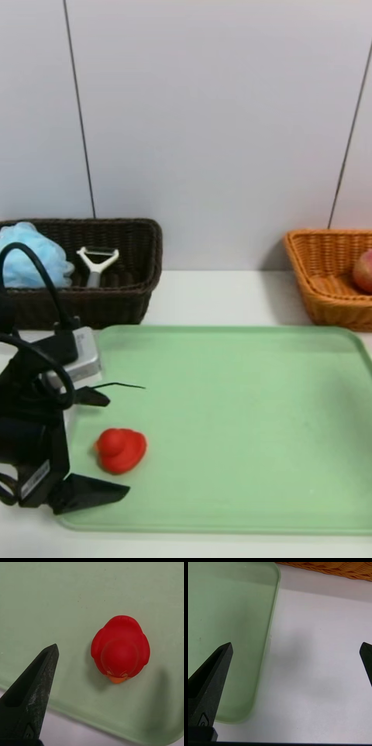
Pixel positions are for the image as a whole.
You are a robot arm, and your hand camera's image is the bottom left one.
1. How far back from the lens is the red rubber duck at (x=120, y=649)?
11.8 cm
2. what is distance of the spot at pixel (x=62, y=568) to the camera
18.0 cm
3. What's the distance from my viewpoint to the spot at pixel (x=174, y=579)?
16.2 cm
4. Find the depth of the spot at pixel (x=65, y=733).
15.7 cm
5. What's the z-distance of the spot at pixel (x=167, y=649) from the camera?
15.3 cm
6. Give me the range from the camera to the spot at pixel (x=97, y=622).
16.6 cm
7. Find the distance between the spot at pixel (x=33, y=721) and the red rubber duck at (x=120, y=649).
6.6 cm
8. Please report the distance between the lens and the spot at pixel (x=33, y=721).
8.3 cm
